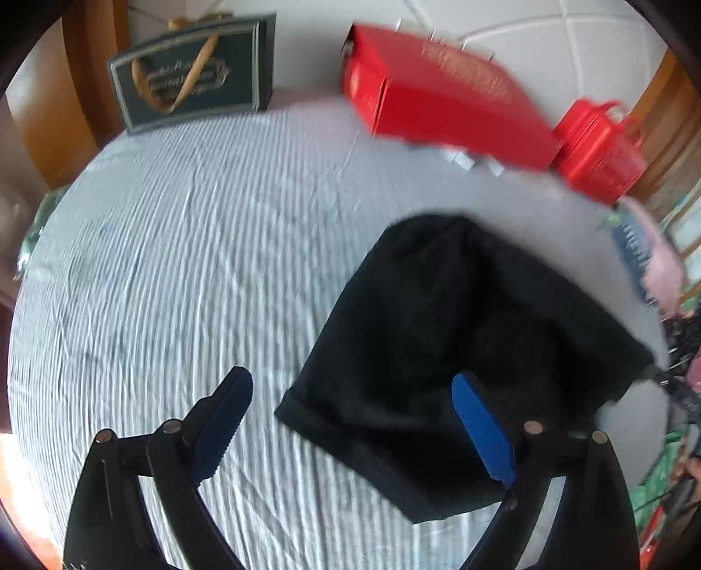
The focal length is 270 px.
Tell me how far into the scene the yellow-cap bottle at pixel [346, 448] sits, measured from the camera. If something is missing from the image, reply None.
None
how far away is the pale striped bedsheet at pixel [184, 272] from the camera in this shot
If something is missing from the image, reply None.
8.8 inches
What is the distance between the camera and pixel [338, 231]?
10.6 inches
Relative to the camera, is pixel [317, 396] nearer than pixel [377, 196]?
Yes
